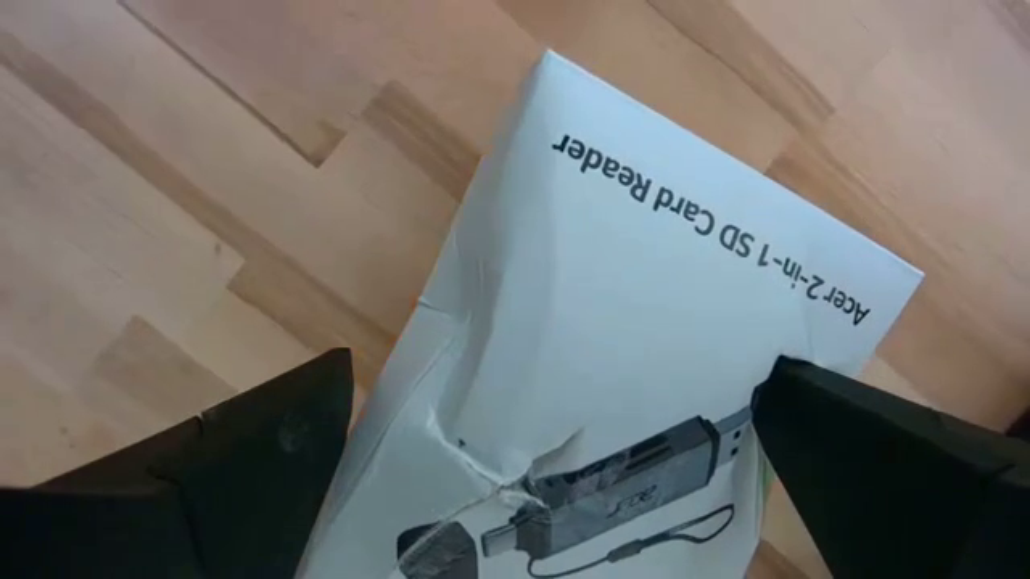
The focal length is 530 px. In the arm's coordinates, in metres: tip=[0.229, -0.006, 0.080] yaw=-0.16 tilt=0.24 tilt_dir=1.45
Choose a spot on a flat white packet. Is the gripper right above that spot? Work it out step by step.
Flat white packet: pixel (646, 306)
Spot straight below the gripper: (563, 378)
Gap right in the image ≈ 0.012 m
Gap up in the image ≈ 0.018 m
Image right, in the arm's axes = (cos(yaw), sin(yaw)) = (cos(-0.16), sin(-0.16)) = (0.987, -0.159)
Image up, in the arm's axes = (-sin(yaw), cos(yaw)) = (0.159, 0.987)
Move = gap right × image right + gap up × image up = 0.012 × (0.987, -0.159) + 0.018 × (0.159, 0.987) = (0.015, 0.016) m
New position = tip + move = (0.229, -0.006) + (0.015, 0.016) = (0.244, 0.010) m
Distance to move = √(0.015² + 0.016²) = 0.022 m
Lined up (within 0.02 m)? 0.022 ≥ 0.02, so no
